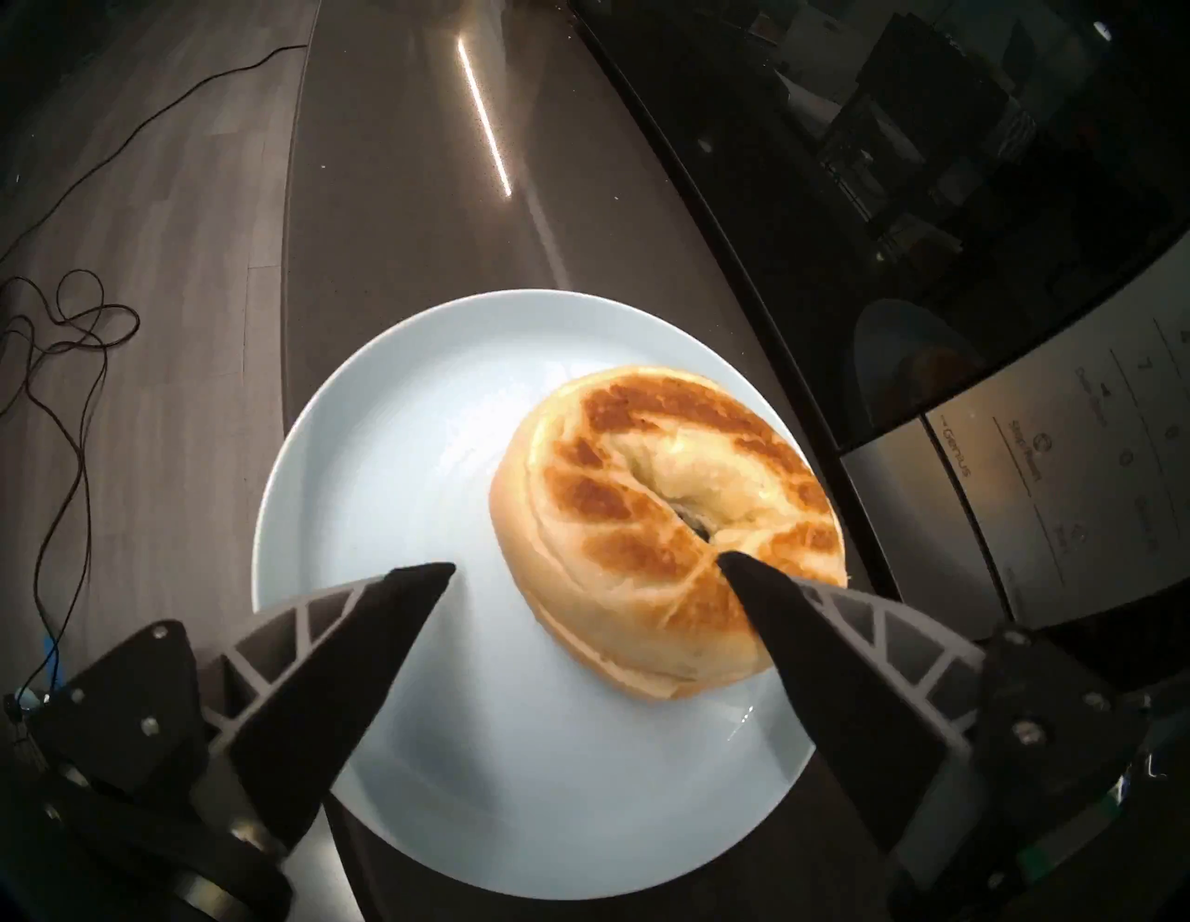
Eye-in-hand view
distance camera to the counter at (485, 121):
0.230 m
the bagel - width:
0.074 m
